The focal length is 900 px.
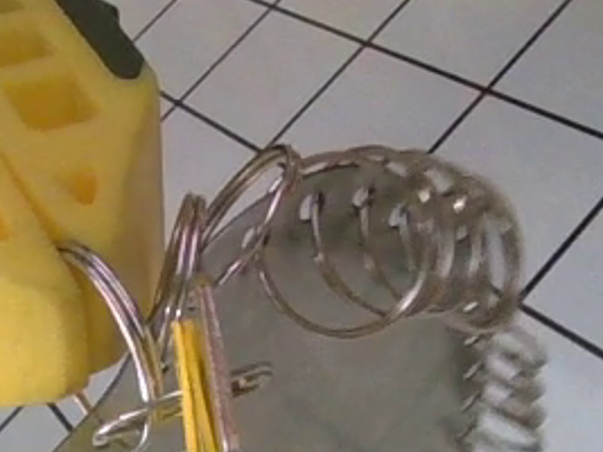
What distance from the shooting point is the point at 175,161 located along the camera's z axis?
59.8 centimetres

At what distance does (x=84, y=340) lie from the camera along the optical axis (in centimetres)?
9.2

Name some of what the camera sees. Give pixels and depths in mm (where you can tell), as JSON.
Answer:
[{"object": "keyring", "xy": [391, 254]}, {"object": "key", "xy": [211, 423], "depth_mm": 76}]

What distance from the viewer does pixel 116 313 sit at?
0.093 meters

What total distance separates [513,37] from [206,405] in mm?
494

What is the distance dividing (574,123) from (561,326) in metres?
0.120

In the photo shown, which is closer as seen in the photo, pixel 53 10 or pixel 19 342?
pixel 19 342

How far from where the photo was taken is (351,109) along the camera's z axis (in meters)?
0.557

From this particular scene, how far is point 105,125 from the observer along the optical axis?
107 millimetres

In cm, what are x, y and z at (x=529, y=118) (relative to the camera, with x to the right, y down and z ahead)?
(12.2, -5.8, 49.6)

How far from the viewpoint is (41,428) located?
0.509 metres

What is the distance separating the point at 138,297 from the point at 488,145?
415 millimetres

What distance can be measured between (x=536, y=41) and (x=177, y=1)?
0.306 metres

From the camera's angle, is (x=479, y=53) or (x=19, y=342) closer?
(x=19, y=342)

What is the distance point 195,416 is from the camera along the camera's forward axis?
77 millimetres

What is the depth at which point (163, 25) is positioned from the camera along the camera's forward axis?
698mm

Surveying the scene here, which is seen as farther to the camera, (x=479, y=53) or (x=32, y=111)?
(x=479, y=53)

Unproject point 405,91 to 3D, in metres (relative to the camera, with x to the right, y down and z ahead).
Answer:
(0.061, -0.081, 0.547)
